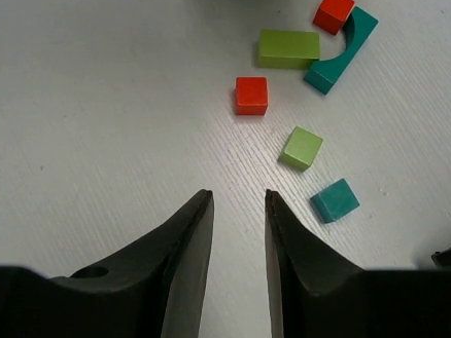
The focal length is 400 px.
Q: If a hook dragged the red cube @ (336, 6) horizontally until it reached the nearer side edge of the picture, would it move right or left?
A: Right.
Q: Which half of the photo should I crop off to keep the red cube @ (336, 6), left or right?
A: Left.
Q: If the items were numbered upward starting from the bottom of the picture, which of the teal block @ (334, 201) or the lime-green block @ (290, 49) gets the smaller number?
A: The teal block.
